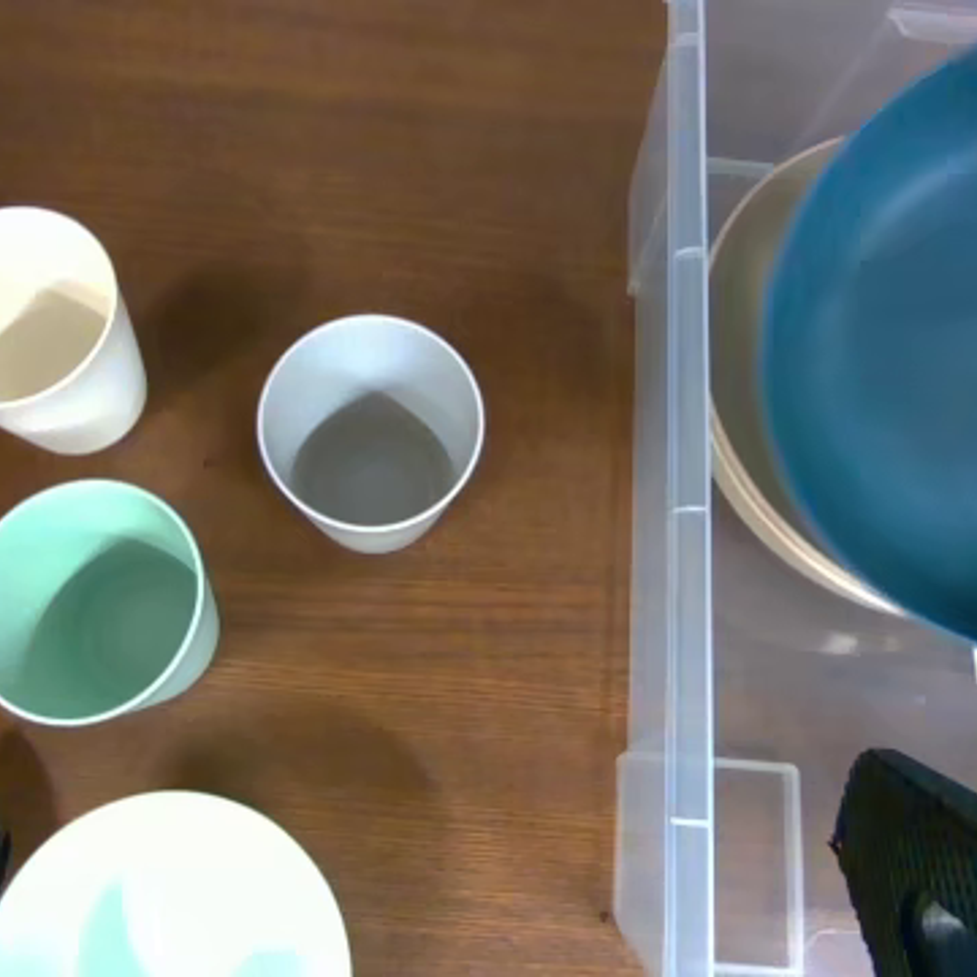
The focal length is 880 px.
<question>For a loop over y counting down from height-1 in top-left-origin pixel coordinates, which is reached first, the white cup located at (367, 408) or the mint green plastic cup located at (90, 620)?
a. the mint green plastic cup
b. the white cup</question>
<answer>a. the mint green plastic cup</answer>
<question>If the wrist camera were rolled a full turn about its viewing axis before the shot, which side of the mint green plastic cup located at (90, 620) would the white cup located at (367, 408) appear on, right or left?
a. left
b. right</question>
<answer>b. right</answer>
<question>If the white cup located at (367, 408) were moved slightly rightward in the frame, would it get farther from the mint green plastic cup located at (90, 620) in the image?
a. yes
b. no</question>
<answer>a. yes</answer>
